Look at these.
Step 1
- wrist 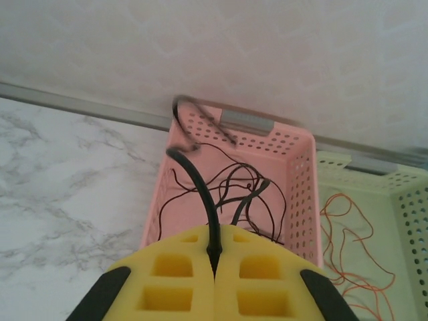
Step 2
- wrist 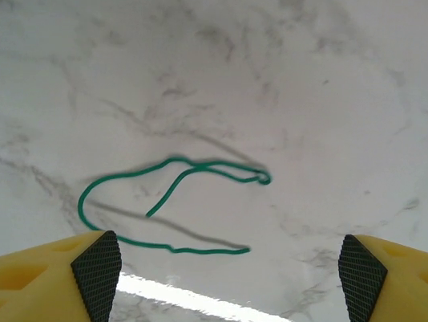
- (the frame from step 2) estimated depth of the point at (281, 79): 7.8 inches
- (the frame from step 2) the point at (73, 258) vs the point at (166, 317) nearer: The point at (73, 258)
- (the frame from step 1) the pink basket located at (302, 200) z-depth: 14.8 inches
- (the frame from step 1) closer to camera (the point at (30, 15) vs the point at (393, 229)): The point at (30, 15)
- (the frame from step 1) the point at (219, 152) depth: 17.2 inches
